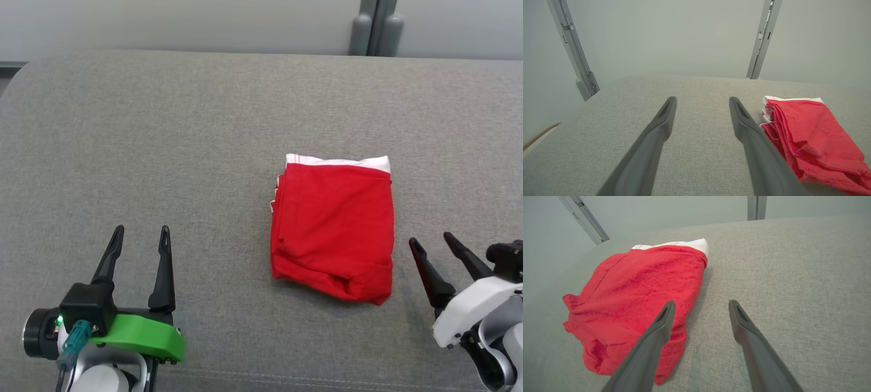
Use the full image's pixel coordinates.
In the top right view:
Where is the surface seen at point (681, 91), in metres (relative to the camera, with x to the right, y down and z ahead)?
(-0.045, -0.008, 0.384)

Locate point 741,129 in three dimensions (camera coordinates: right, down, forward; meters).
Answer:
(0.027, 0.022, 0.081)

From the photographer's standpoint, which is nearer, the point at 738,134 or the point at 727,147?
the point at 738,134

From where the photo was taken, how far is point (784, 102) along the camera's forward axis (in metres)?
0.248

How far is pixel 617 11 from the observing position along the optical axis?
0.625m

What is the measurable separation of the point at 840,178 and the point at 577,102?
974 mm

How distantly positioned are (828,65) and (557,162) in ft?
3.736

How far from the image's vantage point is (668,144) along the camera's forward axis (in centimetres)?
24.0

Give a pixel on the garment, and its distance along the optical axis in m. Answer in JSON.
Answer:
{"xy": [811, 136], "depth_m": 0.199}

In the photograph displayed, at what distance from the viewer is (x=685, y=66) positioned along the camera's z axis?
2.526ft

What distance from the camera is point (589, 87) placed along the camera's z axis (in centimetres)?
83.6

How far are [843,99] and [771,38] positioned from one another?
419 millimetres

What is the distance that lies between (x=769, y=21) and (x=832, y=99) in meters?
0.448

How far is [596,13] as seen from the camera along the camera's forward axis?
2.059 ft

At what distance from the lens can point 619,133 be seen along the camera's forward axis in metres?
0.258

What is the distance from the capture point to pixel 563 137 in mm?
251

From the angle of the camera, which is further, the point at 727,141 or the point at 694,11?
the point at 694,11

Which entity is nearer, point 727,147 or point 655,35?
point 727,147
